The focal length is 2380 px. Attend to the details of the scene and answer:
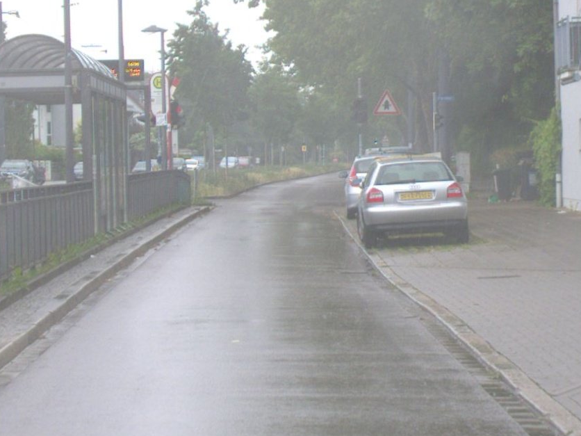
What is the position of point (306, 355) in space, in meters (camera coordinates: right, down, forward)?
(0.12, 1.04, 18.08)

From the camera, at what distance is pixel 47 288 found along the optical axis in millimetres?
23966

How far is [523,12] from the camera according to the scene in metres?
60.6

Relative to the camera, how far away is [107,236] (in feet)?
109

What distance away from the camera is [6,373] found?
16.1 m

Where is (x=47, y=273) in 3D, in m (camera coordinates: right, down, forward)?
(-2.43, 0.55, 23.83)

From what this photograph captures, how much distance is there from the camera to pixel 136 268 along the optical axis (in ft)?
99.0

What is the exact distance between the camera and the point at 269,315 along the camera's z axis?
21.4 meters

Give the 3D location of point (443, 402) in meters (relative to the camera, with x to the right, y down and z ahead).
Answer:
(0.95, 1.14, 14.81)

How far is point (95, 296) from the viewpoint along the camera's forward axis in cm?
2424

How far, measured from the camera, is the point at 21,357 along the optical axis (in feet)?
55.6

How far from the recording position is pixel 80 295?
23344 mm
